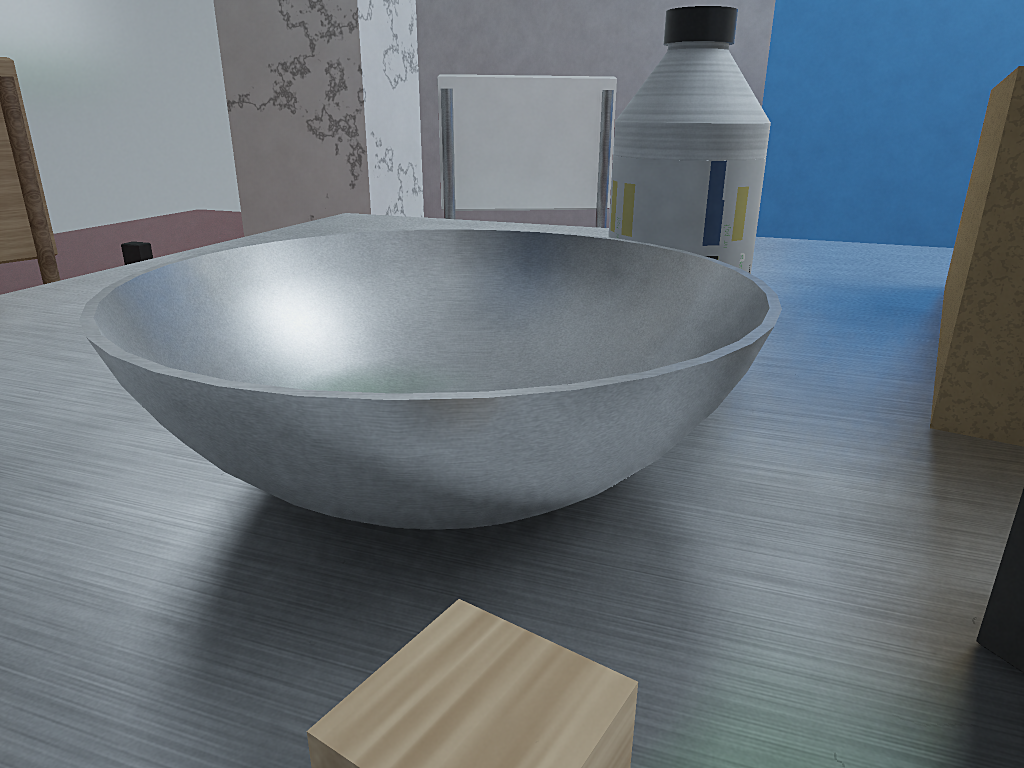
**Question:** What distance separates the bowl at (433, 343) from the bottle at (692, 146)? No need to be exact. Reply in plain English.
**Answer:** The actual distance between the bowl at (433, 343) and the bottle at (692, 146) is close to 134 millimetres.

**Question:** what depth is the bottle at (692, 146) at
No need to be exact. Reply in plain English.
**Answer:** The bottle at (692, 146) lies at roughly 289 millimetres from the camera.

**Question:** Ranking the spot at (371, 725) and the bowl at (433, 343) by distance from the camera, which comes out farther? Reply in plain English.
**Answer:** Of the pair the spot at (371, 725) and the bowl at (433, 343), the one farther out is the bowl at (433, 343).

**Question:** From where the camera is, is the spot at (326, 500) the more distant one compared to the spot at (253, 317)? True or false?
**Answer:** False.

